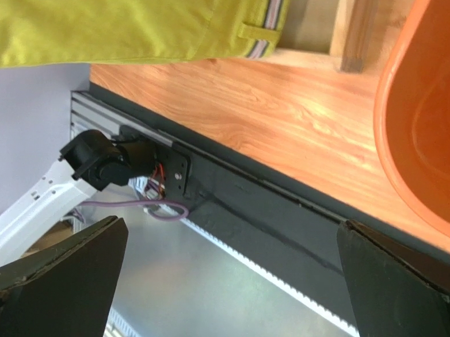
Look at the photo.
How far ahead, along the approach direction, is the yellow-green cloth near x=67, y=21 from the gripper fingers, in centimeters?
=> 17.3 centimeters.
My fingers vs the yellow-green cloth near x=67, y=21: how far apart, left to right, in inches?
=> Left 4.7 inches.
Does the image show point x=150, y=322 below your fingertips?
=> Yes.
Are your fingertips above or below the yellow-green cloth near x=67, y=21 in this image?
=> Below.
